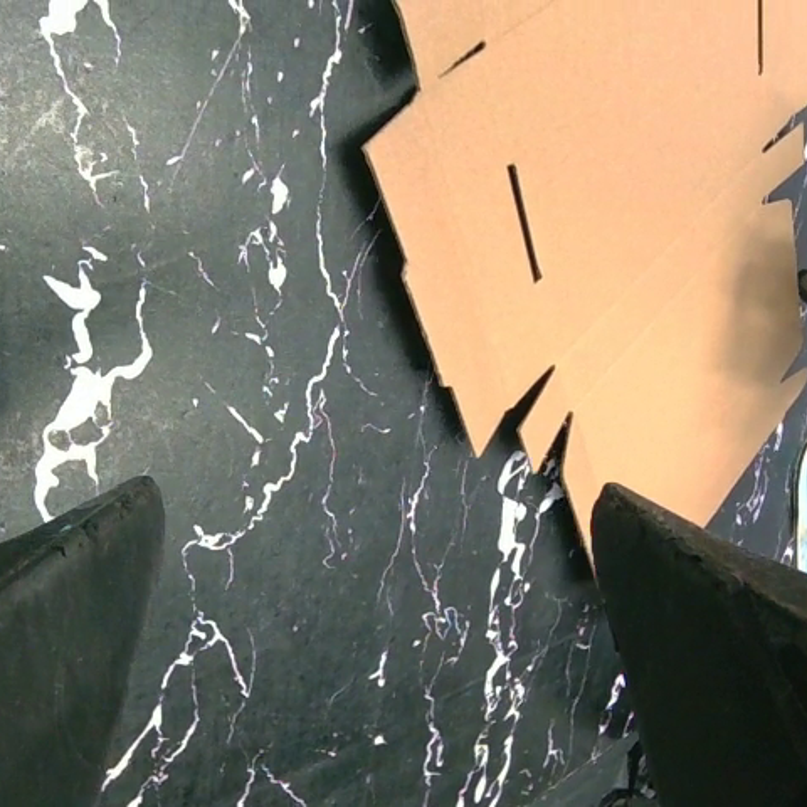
- how much further does the gripper need to advance to be level with the cardboard at pixel (579, 172)
Report lengths in centimetres. Roughly is fine.
= 17
- Need to know: does aligning with the cardboard at pixel (579, 172) require a leftward move of the jaws? Yes or no?
= No.
